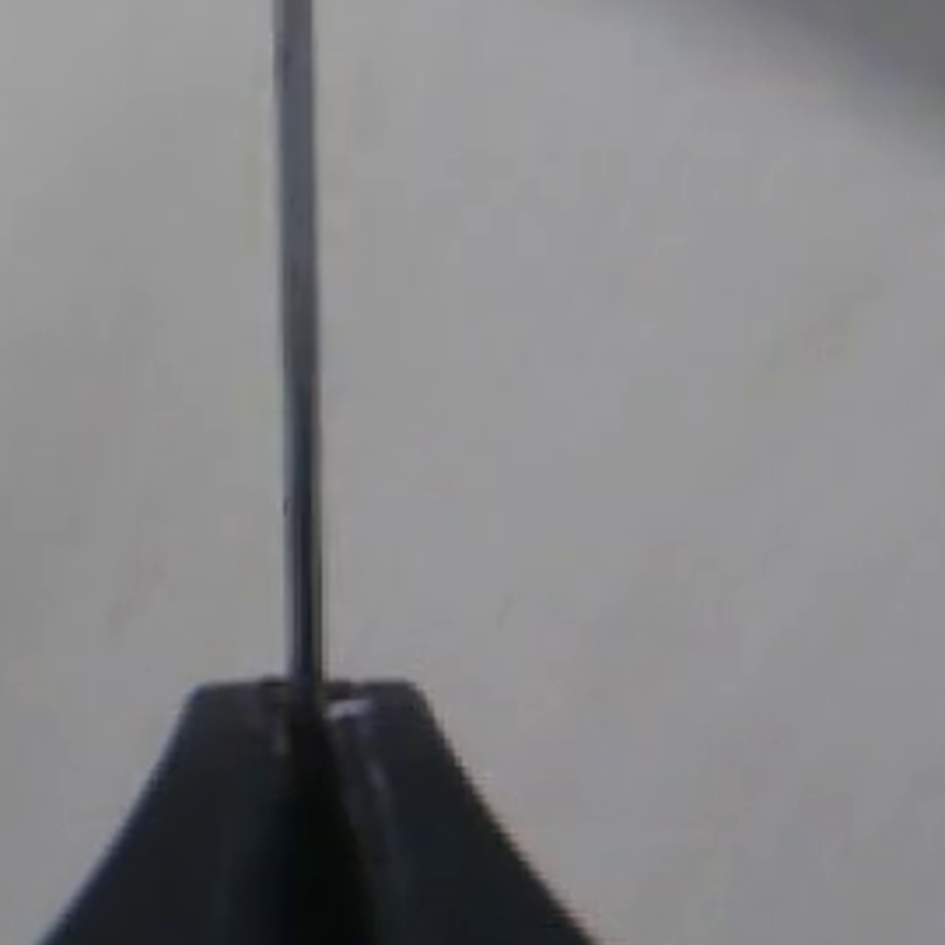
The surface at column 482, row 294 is 0in above the work surface.
